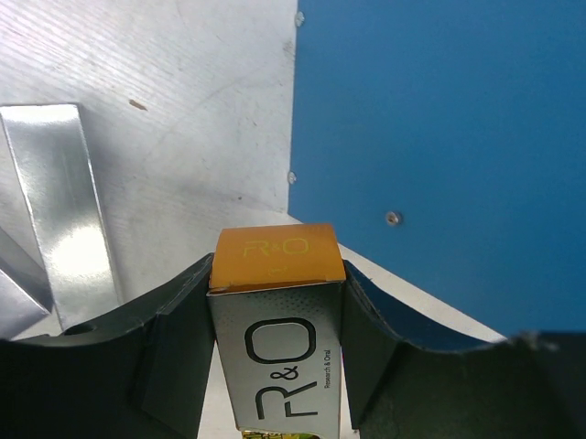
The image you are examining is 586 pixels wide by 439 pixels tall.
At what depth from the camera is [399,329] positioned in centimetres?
7.6

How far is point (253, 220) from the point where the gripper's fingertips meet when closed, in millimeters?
176

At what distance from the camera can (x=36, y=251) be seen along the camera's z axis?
0.249 m

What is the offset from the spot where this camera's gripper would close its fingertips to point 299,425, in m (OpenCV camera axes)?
(0.009, 0.073, 0.009)

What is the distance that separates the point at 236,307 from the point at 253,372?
35mm

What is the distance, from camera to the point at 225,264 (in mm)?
128

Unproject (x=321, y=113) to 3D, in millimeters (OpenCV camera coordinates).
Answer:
(23, -82, 269)

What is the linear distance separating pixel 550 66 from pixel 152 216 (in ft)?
0.844

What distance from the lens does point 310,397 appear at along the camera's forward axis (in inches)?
5.89

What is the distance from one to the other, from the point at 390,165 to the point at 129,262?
208mm

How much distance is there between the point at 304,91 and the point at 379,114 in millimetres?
94

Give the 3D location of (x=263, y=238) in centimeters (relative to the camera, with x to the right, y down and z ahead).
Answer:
(-1.1, 0.6, 14.0)

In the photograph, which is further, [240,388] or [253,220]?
[253,220]

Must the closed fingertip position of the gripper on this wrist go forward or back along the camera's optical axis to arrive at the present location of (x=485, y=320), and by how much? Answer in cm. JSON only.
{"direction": "forward", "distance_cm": 1.8}

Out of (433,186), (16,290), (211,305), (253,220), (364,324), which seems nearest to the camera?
(364,324)

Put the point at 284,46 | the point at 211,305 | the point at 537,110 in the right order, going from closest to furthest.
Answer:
the point at 211,305, the point at 537,110, the point at 284,46

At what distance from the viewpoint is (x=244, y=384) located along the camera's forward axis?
143 millimetres

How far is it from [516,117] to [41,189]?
0.912 feet

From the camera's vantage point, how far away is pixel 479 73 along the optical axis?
159mm

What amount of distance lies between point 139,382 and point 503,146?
0.524ft

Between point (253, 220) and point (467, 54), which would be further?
point (253, 220)

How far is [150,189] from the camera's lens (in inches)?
10.75

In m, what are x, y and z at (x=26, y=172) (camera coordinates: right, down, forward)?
(-0.174, -0.034, 0.233)

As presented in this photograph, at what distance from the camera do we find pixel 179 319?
89mm

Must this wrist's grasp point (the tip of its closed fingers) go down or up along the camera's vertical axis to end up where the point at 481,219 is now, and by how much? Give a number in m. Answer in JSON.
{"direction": "up", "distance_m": 0.019}

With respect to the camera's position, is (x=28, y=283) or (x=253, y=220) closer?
(x=28, y=283)

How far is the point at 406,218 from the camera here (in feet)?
0.673
